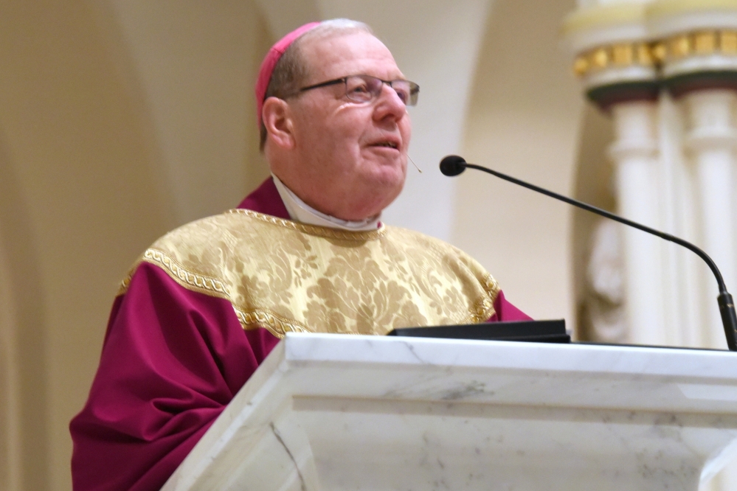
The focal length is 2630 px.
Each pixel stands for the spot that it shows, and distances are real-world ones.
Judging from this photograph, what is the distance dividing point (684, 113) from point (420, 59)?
4.52 ft

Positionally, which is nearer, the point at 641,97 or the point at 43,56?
the point at 641,97

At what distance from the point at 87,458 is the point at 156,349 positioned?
0.94ft

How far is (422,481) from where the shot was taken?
3669mm

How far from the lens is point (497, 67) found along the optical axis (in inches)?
558

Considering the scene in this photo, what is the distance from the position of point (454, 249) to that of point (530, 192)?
7.62m

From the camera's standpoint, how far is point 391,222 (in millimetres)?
11851

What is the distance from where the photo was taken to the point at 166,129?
14799 millimetres

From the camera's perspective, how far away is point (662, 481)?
382cm

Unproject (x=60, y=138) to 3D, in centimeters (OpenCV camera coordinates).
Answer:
(-188, -66, 1608)

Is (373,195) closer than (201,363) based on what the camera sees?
No

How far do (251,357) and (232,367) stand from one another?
1.8 inches

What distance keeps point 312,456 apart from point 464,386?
0.25 m

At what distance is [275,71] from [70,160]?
33.0 feet

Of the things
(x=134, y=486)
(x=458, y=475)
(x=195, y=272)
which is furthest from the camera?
(x=195, y=272)

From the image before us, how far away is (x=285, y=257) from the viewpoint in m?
5.78

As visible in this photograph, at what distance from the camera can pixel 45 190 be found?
644 inches

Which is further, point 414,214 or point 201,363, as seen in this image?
point 414,214

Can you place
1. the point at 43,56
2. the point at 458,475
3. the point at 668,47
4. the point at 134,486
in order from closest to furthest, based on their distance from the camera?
the point at 458,475
the point at 134,486
the point at 668,47
the point at 43,56

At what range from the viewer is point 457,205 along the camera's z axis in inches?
545

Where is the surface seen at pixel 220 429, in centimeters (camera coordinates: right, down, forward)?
(-21, 26, 367)

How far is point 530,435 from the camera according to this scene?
368cm

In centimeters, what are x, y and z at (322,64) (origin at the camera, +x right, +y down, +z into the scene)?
(-11, -42, 605)
